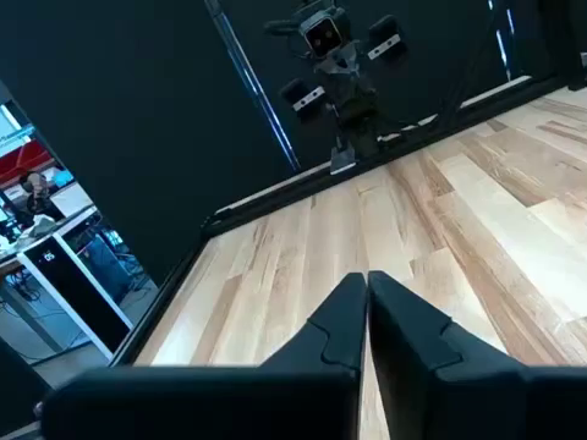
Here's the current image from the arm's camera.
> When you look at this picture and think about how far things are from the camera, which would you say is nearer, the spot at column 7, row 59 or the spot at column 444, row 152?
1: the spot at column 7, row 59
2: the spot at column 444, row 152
2: the spot at column 444, row 152
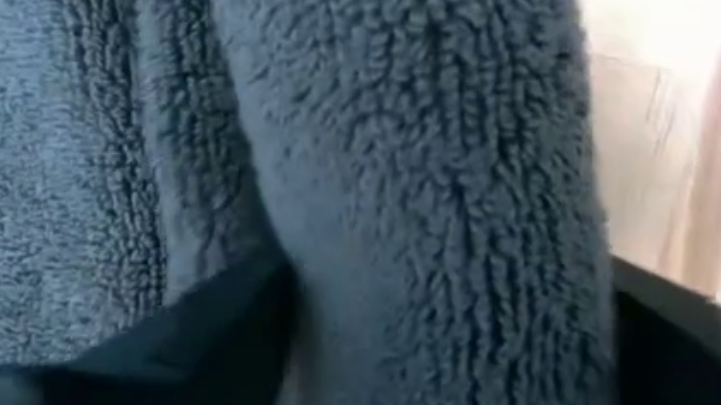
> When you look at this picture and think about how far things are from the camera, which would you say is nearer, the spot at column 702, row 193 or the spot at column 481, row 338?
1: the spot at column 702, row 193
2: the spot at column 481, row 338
2: the spot at column 481, row 338
